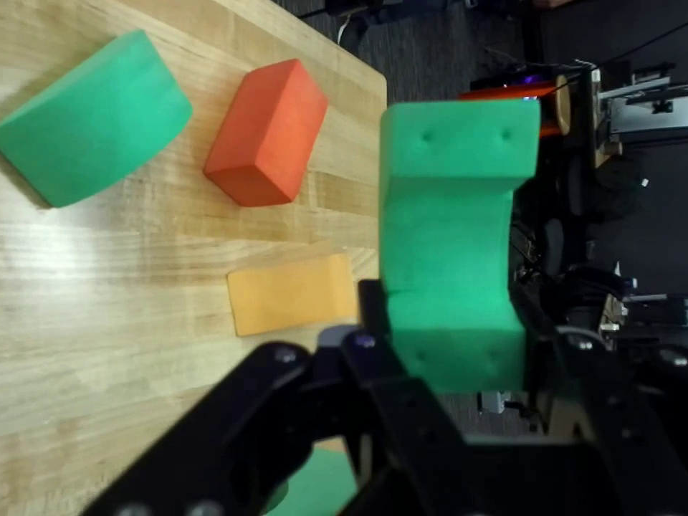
Guess how far the green half-round at pixel (92,122) is from the lens. I'd say 0.191 meters.
closer one? the red block at pixel (267,136) / the green arch-shaped block at pixel (451,229) Pretty sure it's the green arch-shaped block.
From where this photo was taken, how far away is the surface at (604,253)? About 4.571 meters from the camera.
Depth to the surface at (293,73), please. It's 0.285 meters away.
At what distance from the camera does the surface at (111,307) appear? Its depth is about 0.232 meters.
Using depth, how far is the red block at pixel (267,136) from the green half-round at pixel (92,122)? They're about 0.091 meters apart.
Work out which of the surface at (340,170) and the surface at (136,86) is closer to the camera. The surface at (136,86), I think.
